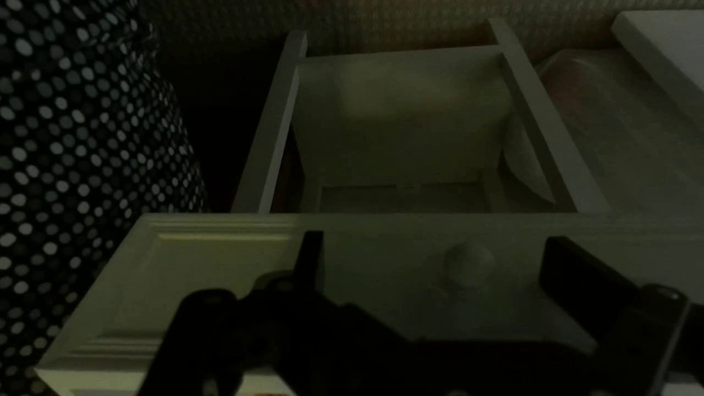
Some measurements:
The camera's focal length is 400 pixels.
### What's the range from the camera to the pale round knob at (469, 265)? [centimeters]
15.8

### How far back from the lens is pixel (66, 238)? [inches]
6.3

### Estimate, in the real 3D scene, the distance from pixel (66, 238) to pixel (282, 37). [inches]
23.0

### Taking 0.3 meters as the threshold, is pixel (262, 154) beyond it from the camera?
yes

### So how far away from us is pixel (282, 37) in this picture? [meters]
0.669

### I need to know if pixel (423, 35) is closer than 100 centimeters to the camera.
yes

